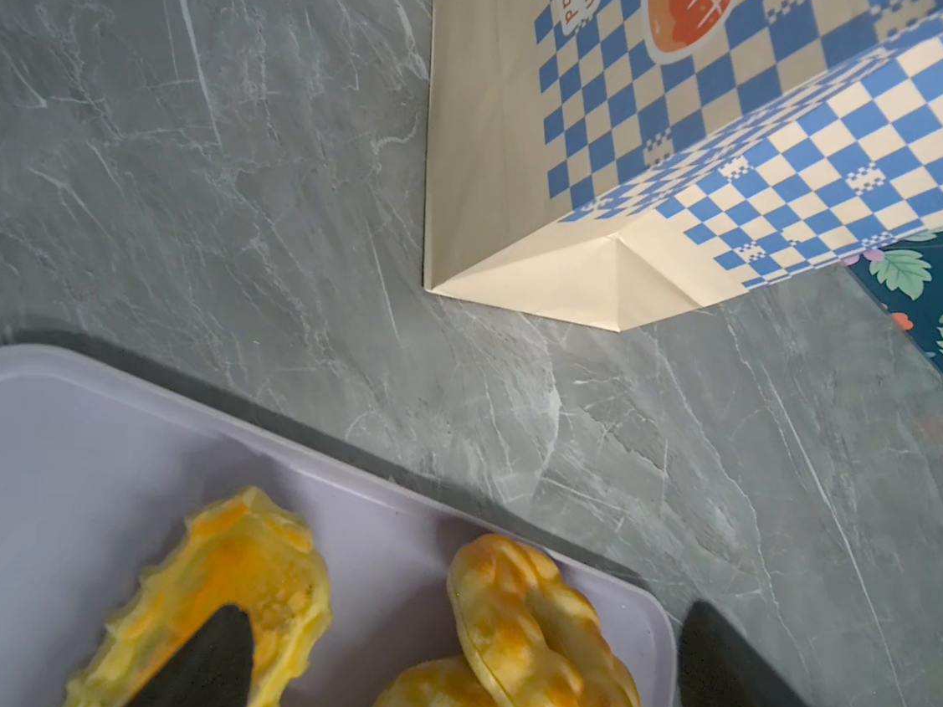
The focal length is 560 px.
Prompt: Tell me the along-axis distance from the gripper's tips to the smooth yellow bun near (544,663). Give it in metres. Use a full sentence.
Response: Looking down the gripper's axis, the fingertips are behind the smooth yellow bun near (544,663) by 0.073 metres.

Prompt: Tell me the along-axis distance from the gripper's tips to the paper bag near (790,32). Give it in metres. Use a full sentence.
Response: Looking down the gripper's axis, the fingertips are behind the paper bag near (790,32) by 0.112 metres.

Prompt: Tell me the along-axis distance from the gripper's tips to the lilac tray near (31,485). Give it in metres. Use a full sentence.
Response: Looking down the gripper's axis, the fingertips are behind the lilac tray near (31,485) by 0.100 metres.

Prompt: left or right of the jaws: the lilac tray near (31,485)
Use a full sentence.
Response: The side of the gripper that the lilac tray near (31,485) is on is the left.

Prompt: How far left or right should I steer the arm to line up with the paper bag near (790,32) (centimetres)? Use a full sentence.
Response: The side-to-side move that centers the gripper on the paper bag near (790,32) is 9.2 centimetres to the right.

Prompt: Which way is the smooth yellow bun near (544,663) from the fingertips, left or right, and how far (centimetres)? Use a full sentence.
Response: Compared with the fingertips, the smooth yellow bun near (544,663) sits off to the side by 2.9 centimetres to the right.

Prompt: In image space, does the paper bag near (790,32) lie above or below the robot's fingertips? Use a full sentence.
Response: In the image, the paper bag near (790,32) is above the robot's fingertips.

